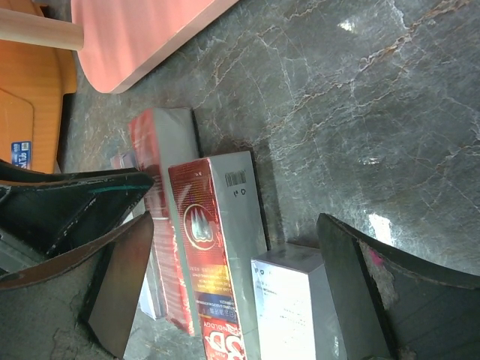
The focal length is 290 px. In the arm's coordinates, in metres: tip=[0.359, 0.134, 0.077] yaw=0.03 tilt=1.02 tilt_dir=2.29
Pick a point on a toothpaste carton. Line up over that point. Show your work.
Toothpaste carton: at (214, 187)
Where the gripper would land: (306, 201)
Error right in the image ≈ -0.044 m
Error up in the image ≈ 0.009 m
Image right, in the arm's axes = (cos(yaw), sin(yaw)) = (cos(0.03), sin(0.03)) = (1.000, 0.030)
Image up, in the arm's axes = (-sin(yaw), cos(yaw)) = (-0.030, 1.000)
Move = error right · image right + error up · image up = -0.044 · (1.000, 0.030) + 0.009 · (-0.030, 1.000) = (-0.044, 0.008) m
Target = tip + move = (0.359, 0.134) + (-0.044, 0.008) = (0.315, 0.142) m
Length of the move = √((-0.044)² + 0.008²) = 0.045 m
Lined up before the move (within 0.02 m)? 0.045 ≥ 0.02, so no
